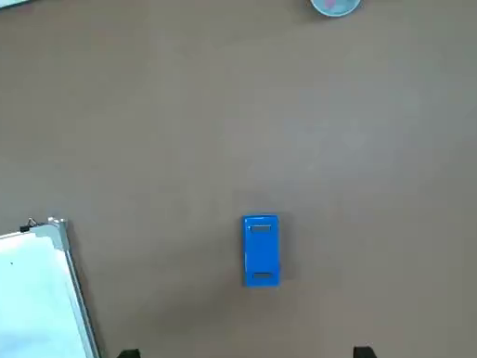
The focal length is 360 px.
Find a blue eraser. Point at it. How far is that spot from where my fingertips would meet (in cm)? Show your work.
Where the fingertips would meet: pixel (250, 350), depth ≈ 15.6 cm
Blue eraser: pixel (260, 227), depth ≈ 53.7 cm
Forward = object depth - fingertip depth = 53.7 - 15.6 = 38.1 cm
Right of the fingertips ≈ -0.6 cm
Down from the fingertips ≈ -4.9 cm
Distance = sqrt(forward^2 + right^2 + down^2) = sqrt(38.1^2 + (-0.6)^2 + (-4.9)^2) = 38.4 cm
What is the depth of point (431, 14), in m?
0.531
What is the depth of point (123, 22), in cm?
54.0
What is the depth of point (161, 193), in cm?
56.8
